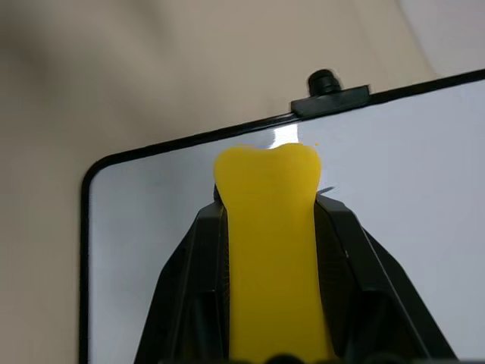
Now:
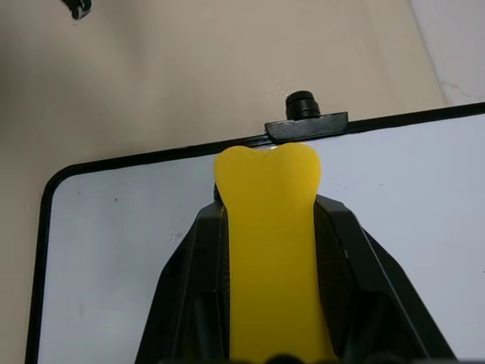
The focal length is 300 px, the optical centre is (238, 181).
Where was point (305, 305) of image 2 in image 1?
moved
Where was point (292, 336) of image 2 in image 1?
moved
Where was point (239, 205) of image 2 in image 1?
moved
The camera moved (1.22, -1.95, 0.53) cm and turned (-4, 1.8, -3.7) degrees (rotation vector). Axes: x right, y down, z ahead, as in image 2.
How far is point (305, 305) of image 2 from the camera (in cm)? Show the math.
In image 1: it moved, so can't triangulate
Depth by eye ≈ 7.9 cm
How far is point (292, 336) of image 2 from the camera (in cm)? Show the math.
In image 1: it moved, so can't triangulate
Depth by eye ≈ 7.8 cm
